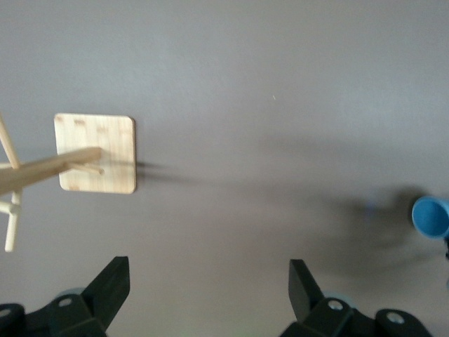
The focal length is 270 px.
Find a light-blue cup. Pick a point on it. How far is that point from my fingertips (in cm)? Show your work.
Where the fingertips would meet: pixel (209, 274), depth ≈ 16.4 cm
Light-blue cup: pixel (429, 210), depth ≈ 56.0 cm
Ahead = object depth − fingertip depth = 56.0 − 16.4 = 39.6 cm
Right of the fingertips ≈ 43.2 cm
Down from the fingertips ≈ 2.0 cm
Distance = √(ahead² + right² + down²) = √(39.6² + 43.2² + 2.0²) = 58.6 cm
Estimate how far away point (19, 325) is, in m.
0.097
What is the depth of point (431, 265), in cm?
61.1
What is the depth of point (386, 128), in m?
0.548
